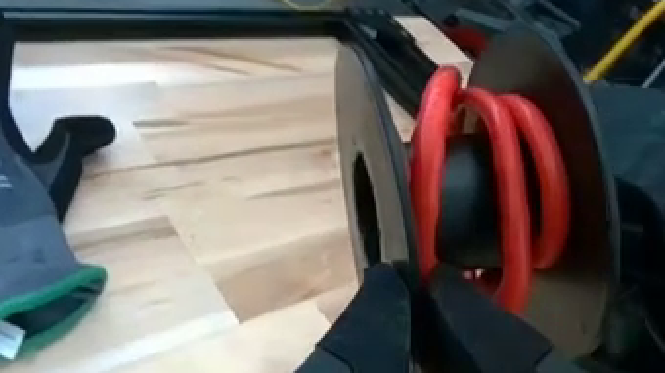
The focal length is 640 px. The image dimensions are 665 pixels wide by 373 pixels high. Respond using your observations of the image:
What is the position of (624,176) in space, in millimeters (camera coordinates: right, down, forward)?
(72, -2, 154)

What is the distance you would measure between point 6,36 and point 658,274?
0.382m

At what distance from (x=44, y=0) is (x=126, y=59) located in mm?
1673

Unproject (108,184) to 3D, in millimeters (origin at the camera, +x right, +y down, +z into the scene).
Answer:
(-140, -1, 396)

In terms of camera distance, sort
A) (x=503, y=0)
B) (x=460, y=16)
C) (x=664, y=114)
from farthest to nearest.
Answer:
(x=460, y=16), (x=503, y=0), (x=664, y=114)

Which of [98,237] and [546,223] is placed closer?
[546,223]

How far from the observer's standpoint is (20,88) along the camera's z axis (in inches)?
16.81

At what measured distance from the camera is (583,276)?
0.373ft

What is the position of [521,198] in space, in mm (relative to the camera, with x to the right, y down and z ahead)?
(34, 2, 113)

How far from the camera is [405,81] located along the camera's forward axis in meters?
0.619

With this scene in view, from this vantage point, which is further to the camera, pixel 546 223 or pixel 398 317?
pixel 546 223

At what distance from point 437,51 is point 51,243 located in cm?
51.0

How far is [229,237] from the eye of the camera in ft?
1.325

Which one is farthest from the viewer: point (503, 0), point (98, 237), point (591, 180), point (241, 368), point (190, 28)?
point (503, 0)

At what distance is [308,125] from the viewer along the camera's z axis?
528 mm

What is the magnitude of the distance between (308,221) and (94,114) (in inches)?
6.49

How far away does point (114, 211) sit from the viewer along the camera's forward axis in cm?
38.2

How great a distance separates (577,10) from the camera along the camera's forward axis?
2576 millimetres

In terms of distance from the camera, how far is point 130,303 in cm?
34.0

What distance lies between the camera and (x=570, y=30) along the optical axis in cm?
262.6

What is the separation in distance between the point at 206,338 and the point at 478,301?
0.279 meters

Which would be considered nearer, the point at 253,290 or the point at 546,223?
the point at 546,223

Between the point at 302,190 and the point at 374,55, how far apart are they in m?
0.226
